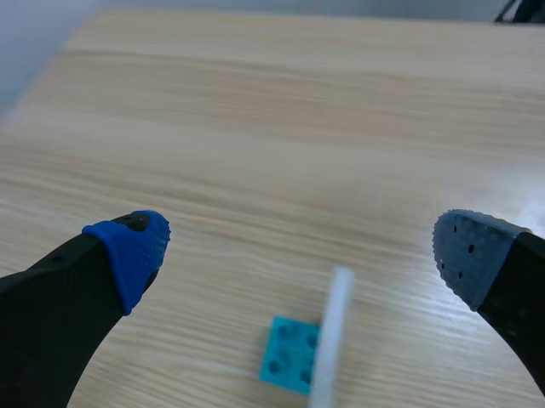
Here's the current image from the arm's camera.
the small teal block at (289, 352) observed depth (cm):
17
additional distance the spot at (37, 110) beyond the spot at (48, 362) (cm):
25
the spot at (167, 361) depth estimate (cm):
19
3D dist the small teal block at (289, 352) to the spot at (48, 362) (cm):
12
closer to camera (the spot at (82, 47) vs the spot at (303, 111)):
spot at (303, 111)
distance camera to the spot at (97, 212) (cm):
25
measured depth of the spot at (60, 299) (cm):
7
